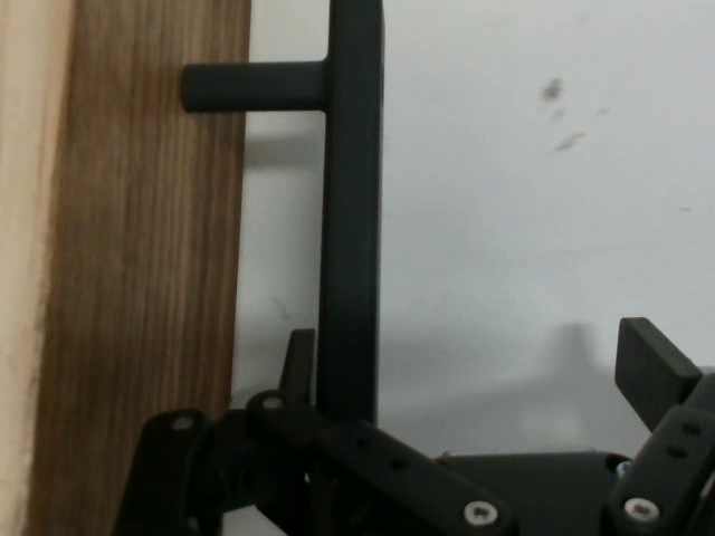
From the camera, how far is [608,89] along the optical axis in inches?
9.35

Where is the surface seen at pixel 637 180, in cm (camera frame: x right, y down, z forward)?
(9.4, -2.9, 23.0)

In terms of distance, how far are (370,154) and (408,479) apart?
89 mm

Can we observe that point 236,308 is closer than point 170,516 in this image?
No

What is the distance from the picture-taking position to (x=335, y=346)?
0.161 m

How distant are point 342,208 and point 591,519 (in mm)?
91

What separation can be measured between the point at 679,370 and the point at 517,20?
5.86 inches

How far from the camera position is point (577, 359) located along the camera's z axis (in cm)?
22.3

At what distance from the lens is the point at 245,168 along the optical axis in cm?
24.8

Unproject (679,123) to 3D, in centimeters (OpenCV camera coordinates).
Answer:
(10.9, -4.9, 23.2)

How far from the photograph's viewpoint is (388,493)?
101mm

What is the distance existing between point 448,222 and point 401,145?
33 millimetres

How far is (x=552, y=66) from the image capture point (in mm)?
242

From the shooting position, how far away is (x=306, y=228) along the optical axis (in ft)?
0.793

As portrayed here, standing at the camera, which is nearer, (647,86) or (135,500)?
(135,500)

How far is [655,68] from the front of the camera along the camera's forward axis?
0.776ft

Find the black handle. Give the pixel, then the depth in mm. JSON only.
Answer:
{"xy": [349, 222], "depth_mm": 165}

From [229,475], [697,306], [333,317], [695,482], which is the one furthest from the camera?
[697,306]
